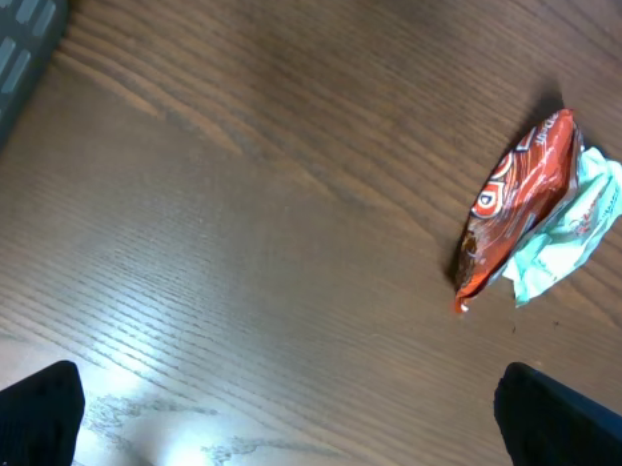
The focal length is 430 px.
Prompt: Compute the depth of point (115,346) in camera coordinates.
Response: That's 305 millimetres.

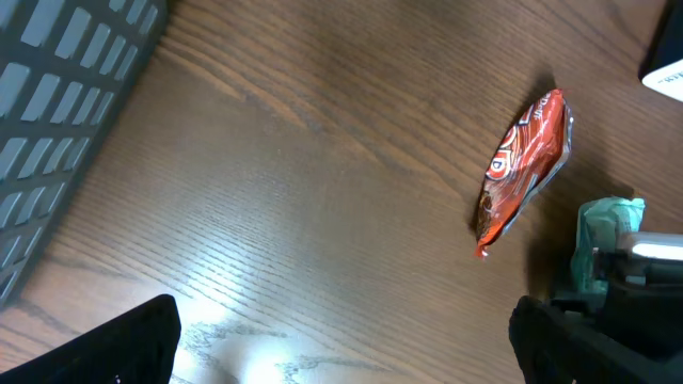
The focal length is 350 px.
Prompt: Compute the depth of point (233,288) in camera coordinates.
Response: That's 316 millimetres.

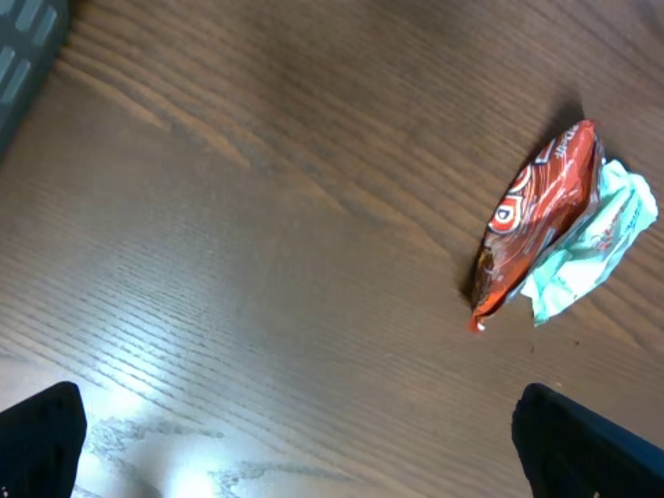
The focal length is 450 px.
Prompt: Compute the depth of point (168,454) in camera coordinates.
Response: That's 313 millimetres.

